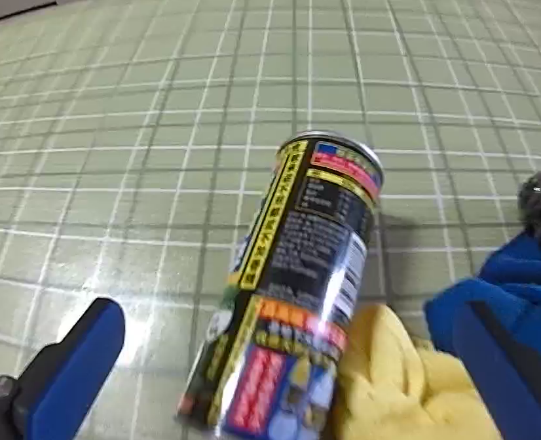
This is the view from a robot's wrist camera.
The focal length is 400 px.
Q1. Tell me the distance between the camera and the can at 297,307. [m]
A1. ~0.136 m

Q2. Say the depth of pixel 10,308. [m]
A2. ~0.193 m

Q3. How much distance separates the camera from the yellow rag at 422,438 (m)?
A3. ~0.109 m

Q4. What distance separates pixel 74,0 from the camera (m)?
A4. ~1.408 m

Q5. What's the 3D distance the can at 297,307 to pixel 431,1 (m)?
A5. ~0.354 m

Q6. Which one is farther, camera-wise: pixel 238,152 or pixel 252,73?
A6. pixel 252,73

